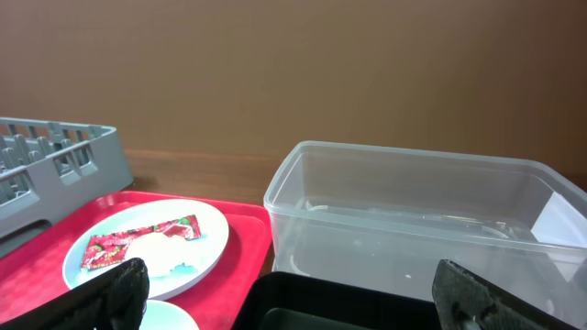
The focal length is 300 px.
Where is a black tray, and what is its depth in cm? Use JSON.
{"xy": [294, 302], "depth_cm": 29.0}
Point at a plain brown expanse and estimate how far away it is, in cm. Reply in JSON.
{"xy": [227, 77], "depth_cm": 58.2}
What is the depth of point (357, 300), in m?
0.271
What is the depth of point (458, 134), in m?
0.550
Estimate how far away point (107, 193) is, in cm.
46.7
